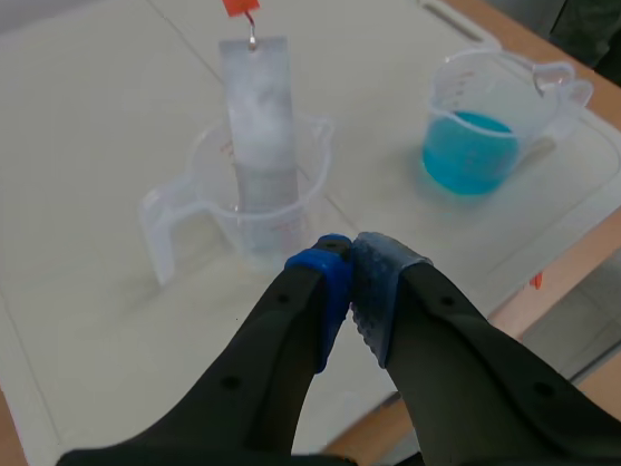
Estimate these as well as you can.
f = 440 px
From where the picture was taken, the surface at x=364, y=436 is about 48.3 centimeters away.
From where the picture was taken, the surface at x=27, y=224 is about 35.7 centimeters away.
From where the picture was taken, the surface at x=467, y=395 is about 6.5 centimeters away.
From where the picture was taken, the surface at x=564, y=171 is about 38.6 centimeters away.
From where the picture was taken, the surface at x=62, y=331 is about 30.9 centimeters away.
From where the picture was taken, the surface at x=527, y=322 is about 56.0 centimeters away.
